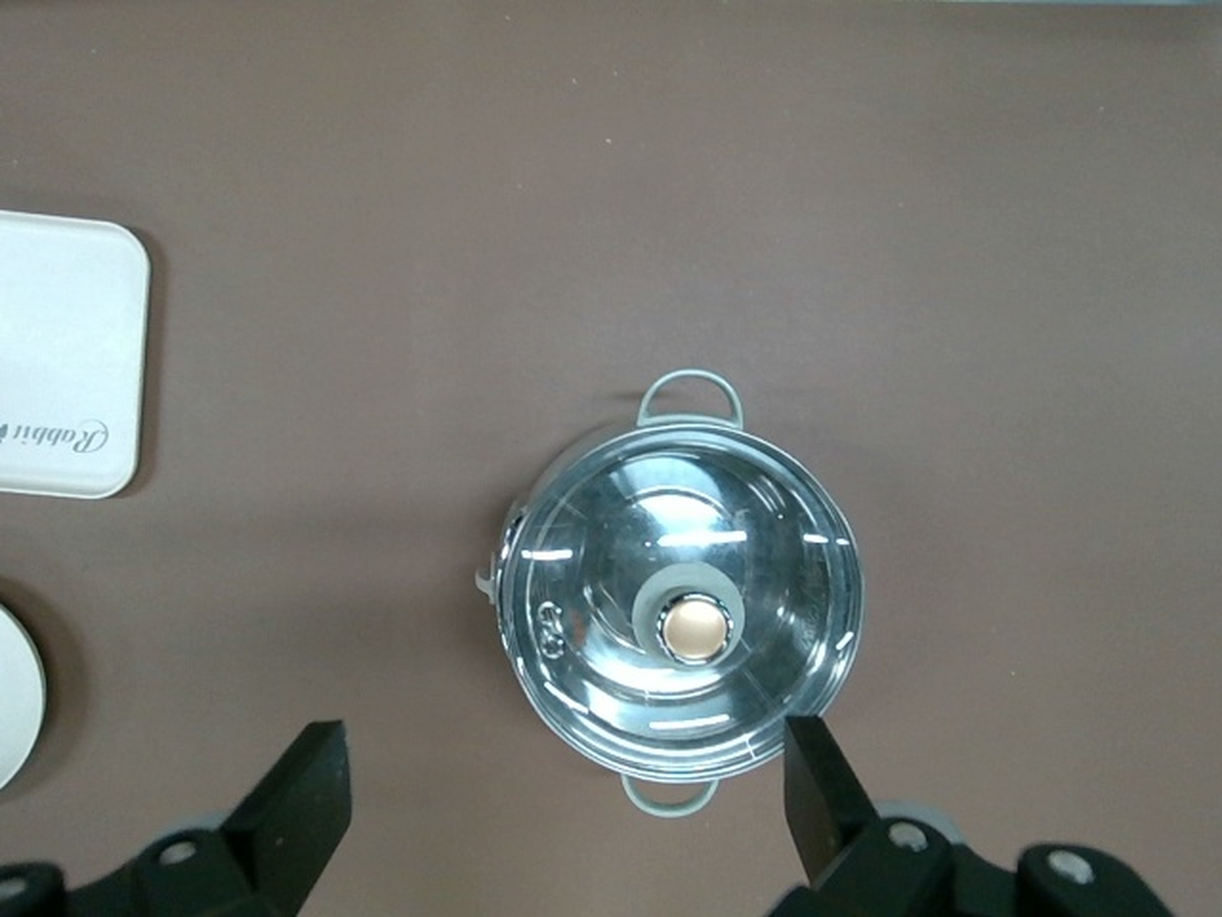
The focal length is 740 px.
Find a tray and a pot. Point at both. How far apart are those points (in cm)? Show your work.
Tray: at (67, 354), depth: about 58.6 cm
Pot: at (680, 616), depth: about 44.0 cm
Offset in the image plane: about 50.9 cm
Depth offset = 58.6 - 44.0 = 14.6 cm
Distance = sqrt(offset in the image plane^2 + depth offset^2) = sqrt(50.9^2 + 14.6^2) = 53.0 cm
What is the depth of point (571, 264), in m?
0.603
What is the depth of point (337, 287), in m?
0.596
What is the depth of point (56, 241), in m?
0.580
